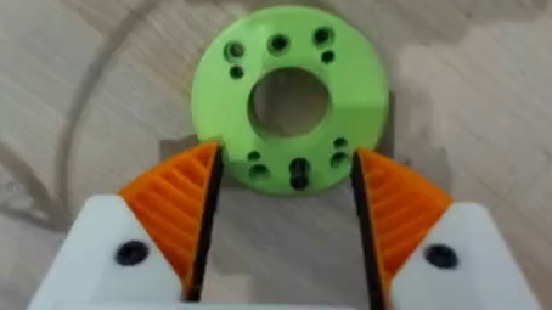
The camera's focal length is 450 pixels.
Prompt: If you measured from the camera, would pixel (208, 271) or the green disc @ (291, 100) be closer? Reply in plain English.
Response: Between pixel (208, 271) and the green disc @ (291, 100), the one closer to the camera is the green disc @ (291, 100).

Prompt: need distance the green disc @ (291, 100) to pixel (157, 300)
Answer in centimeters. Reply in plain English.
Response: A straight line from the green disc @ (291, 100) to pixel (157, 300) would be 12.2 centimeters long.

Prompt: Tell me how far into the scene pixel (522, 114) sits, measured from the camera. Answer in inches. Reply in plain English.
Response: From where the picture was taken, pixel (522, 114) is about 8.5 inches away.

